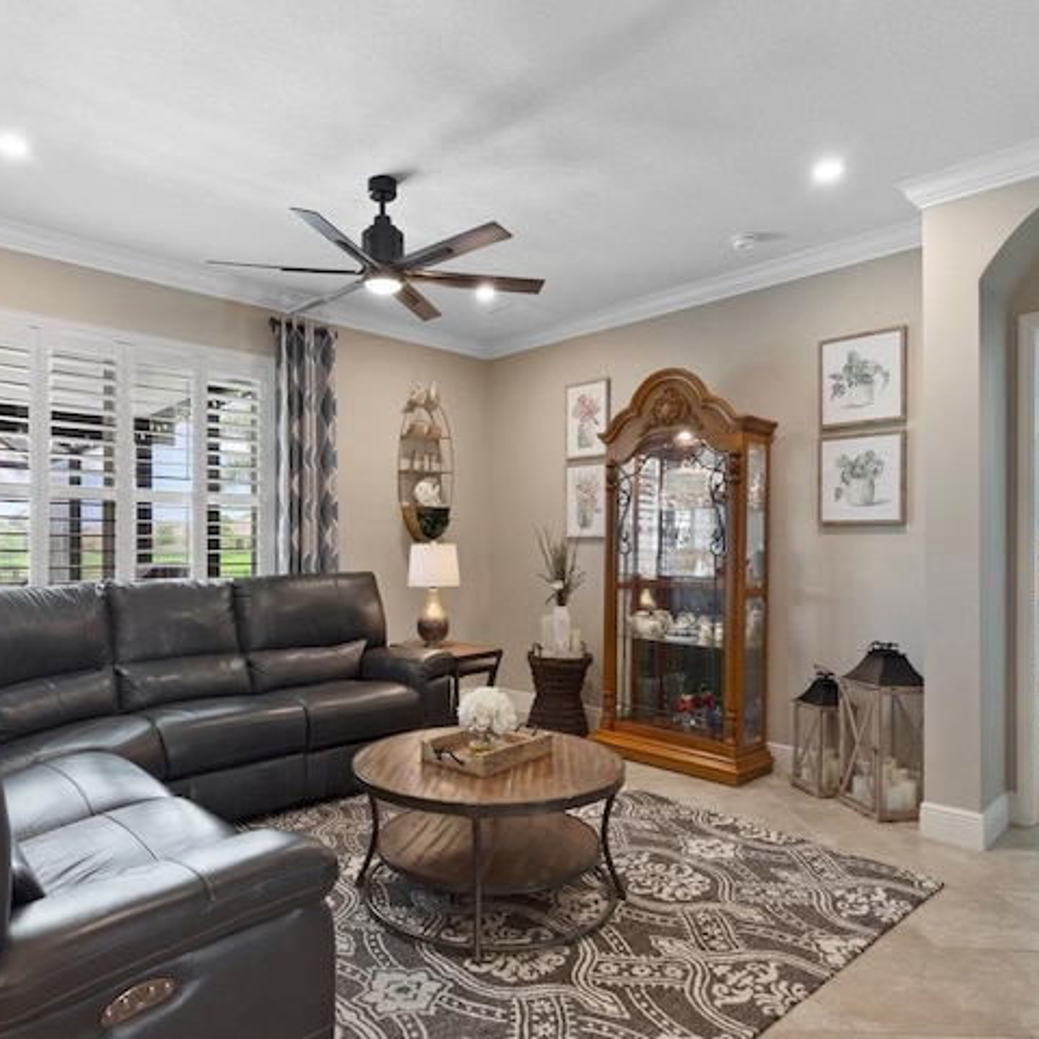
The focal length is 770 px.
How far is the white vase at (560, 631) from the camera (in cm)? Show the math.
Endpoints: (560, 605), (561, 656)
True span ≈ 34.0 cm
Span in pixels = √((561 − 560)² + (656 − 605)²) = 51 px
Depth = focal length × true span ÷ span in pixels = 770 × 34.0 ÷ 51 = 513.3 cm
